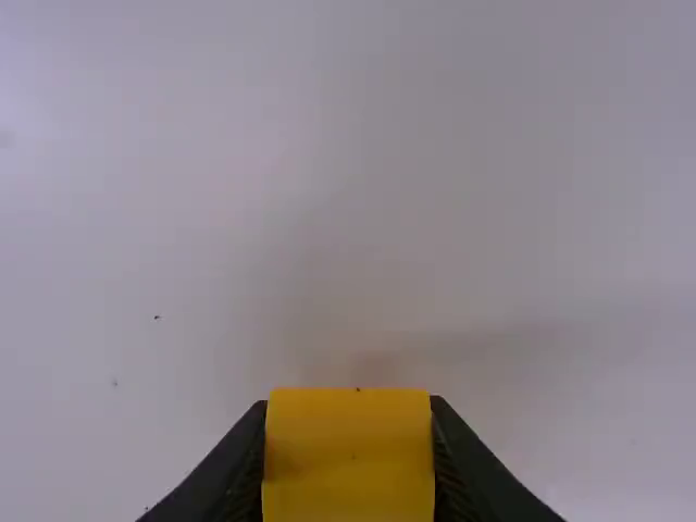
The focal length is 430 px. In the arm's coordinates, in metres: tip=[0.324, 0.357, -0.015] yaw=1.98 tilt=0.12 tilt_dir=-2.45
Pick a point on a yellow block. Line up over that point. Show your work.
Yellow block: pixel (349, 469)
Going straight down, the gripper lands at: (352, 422)
Offset right in the picture ≈ 0.000 m
Offset up in the picture ≈ 0.005 m (measured in the arm's xy plane; from this camera angle, the point appears below the landing spot)
Picture right, in the arm's axes = (cos(yaw), sin(yaw)) = (cos(1.98), sin(1.98)) = (-0.398, 0.917)
Picture up, in the arm's axes = (-sin(yaw), cos(yaw)) = (-0.917, -0.398)
Move = offset right × picture right + offset up × picture up = 0.000 × (-0.398, 0.917) + 0.005 × (-0.917, -0.398) = (-0.005, -0.002) m
Goal = tip + move = (0.324, 0.357) + (-0.005, -0.002) = (0.319, 0.355) m
Length of the move = √((-0.005)² + (-0.002)²) = 0.005 m
Already lined up (within 0.02 m)? 0.005 < 0.02, so yes
